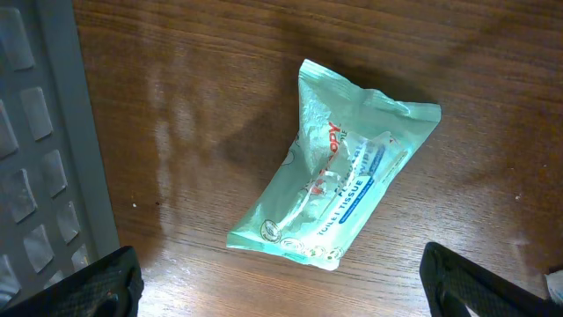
- Is point 259,27 or is point 149,281 the farther one from the camera?
= point 149,281
- Taking 15 inches as the threshold, is point 298,250 beyond it from the camera?
= no
- Point 359,17 is how far from the camera (inches)? Number only.
= 6.0
- Tell me the distance between point 259,27 and point 298,250. (in inches) Number only.
= 5.2
- If you measured from the camera, would point 313,188 or point 127,38 be closer?
= point 313,188
- depth of point 545,157
(in inches) Number only.
= 6.6
- Please give distance of point 545,157 from point 359,17. (in inches) Number only.
= 5.4
- what's the real distance point 313,188 to point 127,38
(in inches) Number only.
= 5.9
